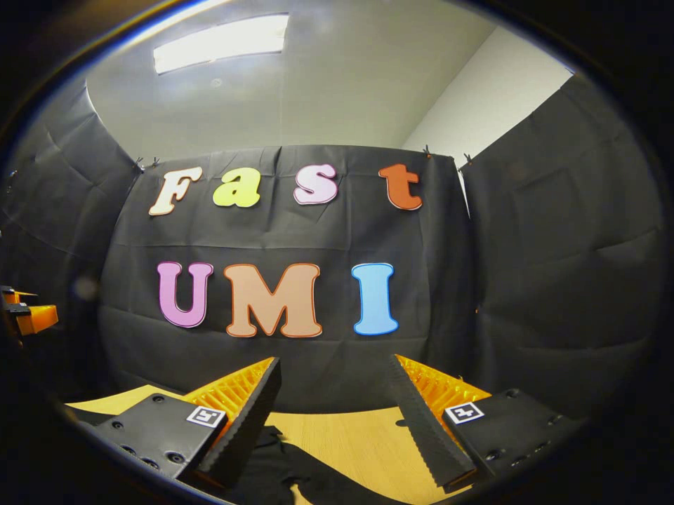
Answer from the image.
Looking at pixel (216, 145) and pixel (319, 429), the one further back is pixel (216, 145).
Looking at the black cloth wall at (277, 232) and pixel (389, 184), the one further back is pixel (389, 184).
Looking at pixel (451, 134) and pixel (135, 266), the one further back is pixel (451, 134).
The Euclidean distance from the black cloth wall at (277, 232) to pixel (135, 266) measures 74.1 cm.
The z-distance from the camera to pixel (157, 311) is 74.6 cm.
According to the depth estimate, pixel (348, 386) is 74.6 cm from the camera.
